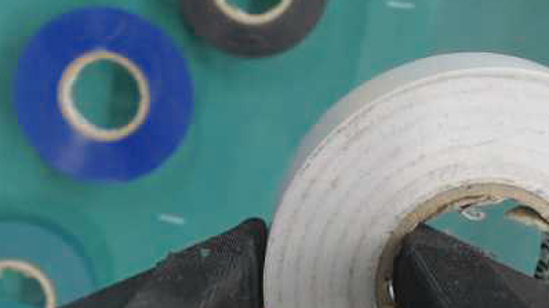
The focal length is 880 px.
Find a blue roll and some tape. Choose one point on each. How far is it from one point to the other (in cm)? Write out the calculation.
Blue roll: pixel (25, 247), depth ≈ 39.3 cm
Tape: pixel (88, 151), depth ≈ 38.9 cm
Gap in the image plane ≈ 5.2 cm
Depth gap = 39.3 - 38.9 = 0.4 cm
Straight-line distance = sqrt(gap in the image plane^2 + depth gap^2) = sqrt(5.2^2 + 0.4^2) = 5.2 cm
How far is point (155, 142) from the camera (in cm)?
39.2
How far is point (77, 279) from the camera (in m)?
0.400
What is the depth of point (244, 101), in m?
0.411
